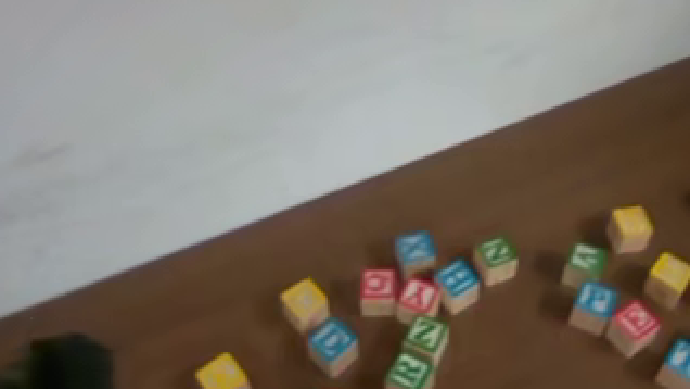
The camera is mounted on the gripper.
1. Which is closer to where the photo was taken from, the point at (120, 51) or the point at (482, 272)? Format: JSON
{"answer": "point at (120, 51)"}
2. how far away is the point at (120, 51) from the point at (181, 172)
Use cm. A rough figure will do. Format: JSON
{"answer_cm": 14}
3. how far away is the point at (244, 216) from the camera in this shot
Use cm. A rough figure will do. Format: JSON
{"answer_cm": 72}
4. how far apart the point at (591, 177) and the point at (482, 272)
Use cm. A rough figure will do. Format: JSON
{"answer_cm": 18}
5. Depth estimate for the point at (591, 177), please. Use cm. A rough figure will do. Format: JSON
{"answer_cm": 73}
